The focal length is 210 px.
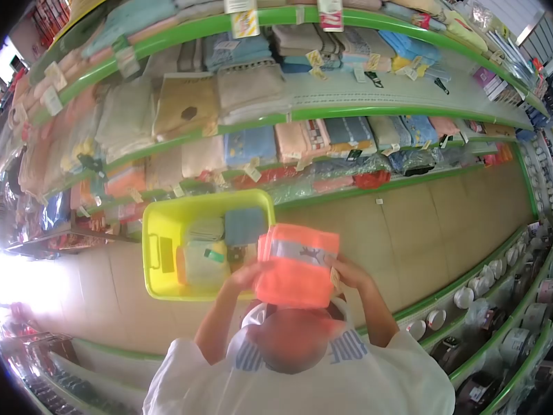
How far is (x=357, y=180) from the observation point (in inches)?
52.49

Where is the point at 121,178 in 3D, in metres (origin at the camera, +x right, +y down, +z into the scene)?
(-0.660, -0.117, 0.711)

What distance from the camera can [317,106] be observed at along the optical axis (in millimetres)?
554

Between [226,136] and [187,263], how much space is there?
0.54 m

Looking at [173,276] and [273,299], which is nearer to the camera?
[273,299]

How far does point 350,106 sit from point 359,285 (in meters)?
0.51

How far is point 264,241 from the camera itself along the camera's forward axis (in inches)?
20.73

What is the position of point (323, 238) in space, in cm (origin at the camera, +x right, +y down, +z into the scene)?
(11.5, 7.6, 50.7)

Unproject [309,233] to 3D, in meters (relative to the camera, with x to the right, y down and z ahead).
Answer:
(0.079, 0.063, 0.503)

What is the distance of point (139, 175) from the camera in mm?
760

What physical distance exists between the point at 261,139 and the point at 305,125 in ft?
0.57

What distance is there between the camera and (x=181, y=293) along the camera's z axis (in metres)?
0.87

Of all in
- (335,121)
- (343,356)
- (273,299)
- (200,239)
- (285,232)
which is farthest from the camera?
(200,239)

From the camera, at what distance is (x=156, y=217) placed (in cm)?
79.6

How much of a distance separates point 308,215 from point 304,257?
1115 mm

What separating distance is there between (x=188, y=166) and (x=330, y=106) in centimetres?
55.7

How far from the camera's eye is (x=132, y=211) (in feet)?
3.46

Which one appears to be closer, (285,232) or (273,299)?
(273,299)

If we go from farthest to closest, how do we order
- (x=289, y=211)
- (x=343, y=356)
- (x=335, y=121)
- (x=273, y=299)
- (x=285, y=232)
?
(x=289, y=211), (x=335, y=121), (x=285, y=232), (x=273, y=299), (x=343, y=356)

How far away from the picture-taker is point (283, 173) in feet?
3.43

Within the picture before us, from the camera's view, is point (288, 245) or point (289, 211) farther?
point (289, 211)

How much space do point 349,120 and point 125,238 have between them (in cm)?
176.6

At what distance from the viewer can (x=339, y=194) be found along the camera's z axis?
1458 mm
